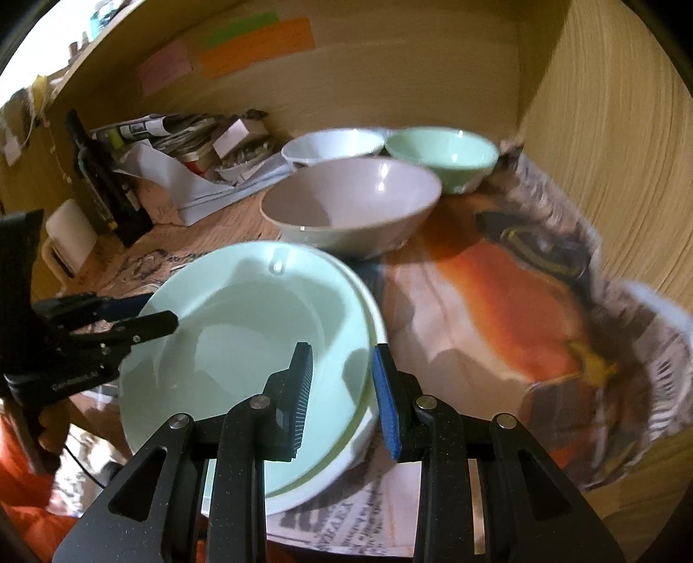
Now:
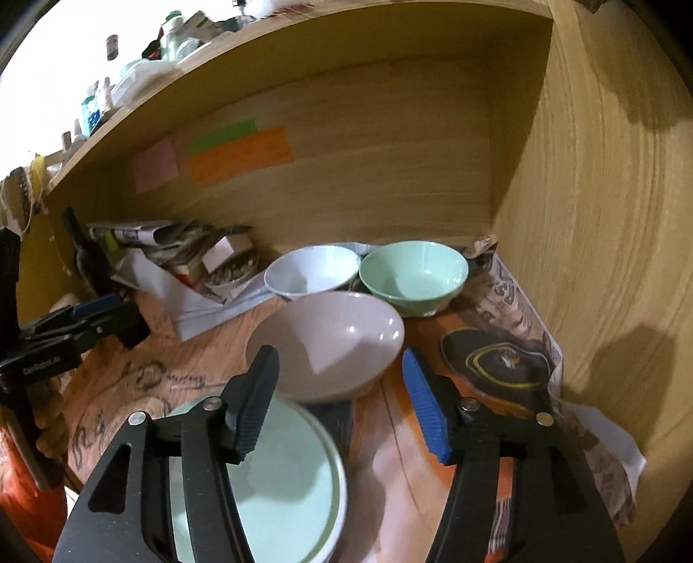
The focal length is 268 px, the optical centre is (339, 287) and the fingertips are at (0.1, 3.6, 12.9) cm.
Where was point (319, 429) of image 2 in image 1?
[351, 276]
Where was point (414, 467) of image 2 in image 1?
[461, 329]
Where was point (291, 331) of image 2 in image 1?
[310, 195]
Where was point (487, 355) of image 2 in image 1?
[521, 234]
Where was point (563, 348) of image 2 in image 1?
[600, 234]
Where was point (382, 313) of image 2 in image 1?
[413, 174]
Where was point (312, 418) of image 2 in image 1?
[342, 264]
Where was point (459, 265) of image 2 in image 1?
[488, 152]
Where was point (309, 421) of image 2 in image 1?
[337, 267]
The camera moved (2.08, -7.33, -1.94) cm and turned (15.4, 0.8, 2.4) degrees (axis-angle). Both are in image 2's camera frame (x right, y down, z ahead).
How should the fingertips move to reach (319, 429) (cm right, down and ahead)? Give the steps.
Same point in image 1: (351, 276)
Lens distortion: too large to triangulate
Depth by eye ~ 19.0 cm
Right of the camera ~ -1.5 cm
Down from the camera ~ 11.2 cm
From the fingertips = (right, down, depth) - fingertips = (-1.5, 11.2, 19.0) - (0.1, 3.6, 12.9) = (-1.6, 7.6, 6.1) cm
If I closed now, would that point be between the fingertips? no
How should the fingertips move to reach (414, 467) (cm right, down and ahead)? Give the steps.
Same point in image 1: (461, 329)
Lens distortion: too large to triangulate
Depth by eye ~ 16.8 cm
Right of the camera ~ 5.8 cm
Down from the camera ~ 14.0 cm
From the fingertips = (right, down, depth) - fingertips = (5.8, 14.0, 16.8) - (0.1, 3.6, 12.9) = (5.7, 10.4, 3.9) cm
If I closed now, would that point be between the fingertips? no
